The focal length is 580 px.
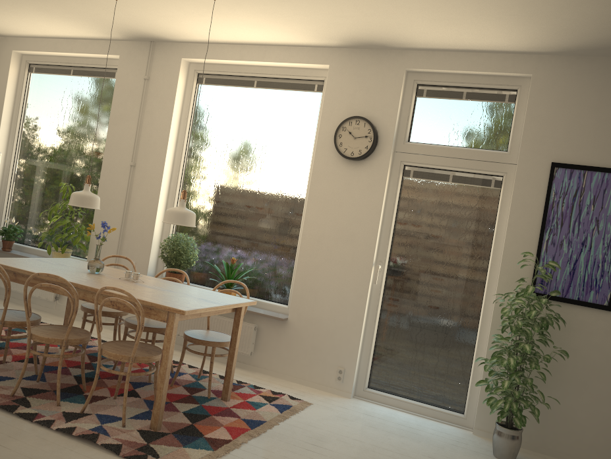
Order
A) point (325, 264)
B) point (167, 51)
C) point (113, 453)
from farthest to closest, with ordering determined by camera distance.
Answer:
point (167, 51), point (325, 264), point (113, 453)

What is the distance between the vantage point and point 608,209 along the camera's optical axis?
414 cm

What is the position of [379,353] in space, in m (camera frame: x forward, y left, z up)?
(4.87, -0.61, -1.03)

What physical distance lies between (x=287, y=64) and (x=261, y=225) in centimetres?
148

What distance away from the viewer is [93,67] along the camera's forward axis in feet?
20.7

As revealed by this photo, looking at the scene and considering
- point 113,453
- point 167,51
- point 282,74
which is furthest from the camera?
point 167,51

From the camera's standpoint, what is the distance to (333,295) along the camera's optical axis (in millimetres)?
4928

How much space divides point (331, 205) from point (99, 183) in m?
2.55

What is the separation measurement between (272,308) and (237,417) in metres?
1.47

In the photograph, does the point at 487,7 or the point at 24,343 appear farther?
the point at 24,343

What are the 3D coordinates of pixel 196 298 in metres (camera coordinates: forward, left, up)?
(3.91, 0.73, -0.46)

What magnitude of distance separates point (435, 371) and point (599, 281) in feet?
4.60

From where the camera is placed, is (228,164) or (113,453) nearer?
(113,453)

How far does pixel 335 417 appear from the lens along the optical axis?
4.29 meters

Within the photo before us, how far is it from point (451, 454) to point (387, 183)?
6.93 feet

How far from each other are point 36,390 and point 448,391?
3005mm

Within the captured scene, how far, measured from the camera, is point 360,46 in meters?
4.88

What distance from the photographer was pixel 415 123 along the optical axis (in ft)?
15.9

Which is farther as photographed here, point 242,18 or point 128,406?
point 242,18

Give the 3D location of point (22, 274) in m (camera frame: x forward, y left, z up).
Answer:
(3.95, 1.91, -0.30)

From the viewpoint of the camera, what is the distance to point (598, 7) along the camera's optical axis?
11.2 ft

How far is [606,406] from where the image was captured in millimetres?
4099

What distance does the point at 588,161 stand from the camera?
422 centimetres
